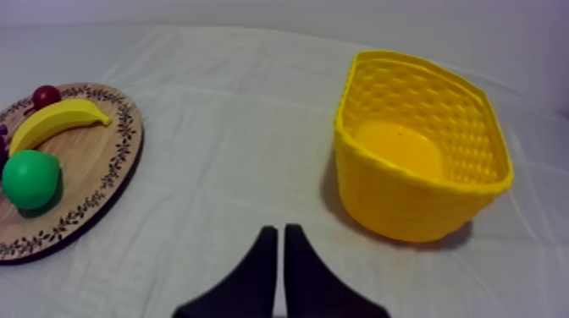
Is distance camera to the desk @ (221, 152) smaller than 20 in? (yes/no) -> yes
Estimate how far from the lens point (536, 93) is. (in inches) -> about 23.5 in
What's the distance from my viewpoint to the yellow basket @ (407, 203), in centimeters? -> about 25.8 cm
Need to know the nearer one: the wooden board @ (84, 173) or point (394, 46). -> the wooden board @ (84, 173)
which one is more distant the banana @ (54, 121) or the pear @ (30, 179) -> the banana
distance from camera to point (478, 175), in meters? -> about 0.316 m
